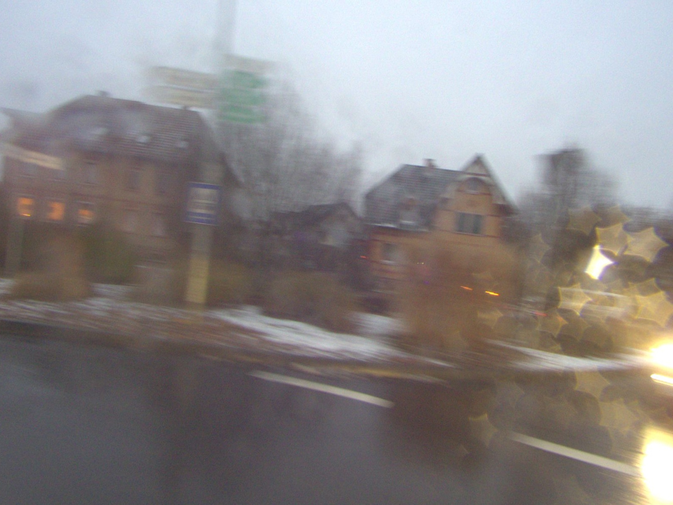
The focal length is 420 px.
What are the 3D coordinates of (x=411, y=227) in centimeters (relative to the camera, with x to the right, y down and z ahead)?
(545, -176, 3000)

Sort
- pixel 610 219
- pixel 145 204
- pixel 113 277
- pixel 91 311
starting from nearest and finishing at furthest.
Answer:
pixel 91 311 → pixel 113 277 → pixel 610 219 → pixel 145 204

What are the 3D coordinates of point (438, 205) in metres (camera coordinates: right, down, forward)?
(7.45, -3.28, 30.29)

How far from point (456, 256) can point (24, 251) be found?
10199 millimetres

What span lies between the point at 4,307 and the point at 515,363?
8136 millimetres

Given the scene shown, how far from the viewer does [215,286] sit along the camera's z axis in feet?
29.8

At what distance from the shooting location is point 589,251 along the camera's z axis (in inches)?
573

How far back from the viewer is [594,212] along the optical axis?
14021mm

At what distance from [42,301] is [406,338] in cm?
636

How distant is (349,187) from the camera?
47.0 feet

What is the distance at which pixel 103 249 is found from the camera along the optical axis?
40.5ft

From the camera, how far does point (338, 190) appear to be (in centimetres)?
1311

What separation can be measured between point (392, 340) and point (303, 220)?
698cm

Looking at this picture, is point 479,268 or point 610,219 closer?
point 479,268

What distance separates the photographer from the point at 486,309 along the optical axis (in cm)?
721

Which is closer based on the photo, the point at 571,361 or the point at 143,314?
the point at 143,314

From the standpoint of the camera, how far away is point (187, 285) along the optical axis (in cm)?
915

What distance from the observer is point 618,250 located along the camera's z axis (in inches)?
552

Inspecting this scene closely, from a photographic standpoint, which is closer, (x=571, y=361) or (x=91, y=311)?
(x=91, y=311)

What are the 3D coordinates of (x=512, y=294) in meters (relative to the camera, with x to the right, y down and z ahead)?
(3.35, 0.77, 7.78)

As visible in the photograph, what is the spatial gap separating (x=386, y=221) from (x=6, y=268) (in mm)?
23079

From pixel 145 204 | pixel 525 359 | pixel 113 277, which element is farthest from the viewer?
pixel 145 204

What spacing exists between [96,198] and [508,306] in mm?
32088
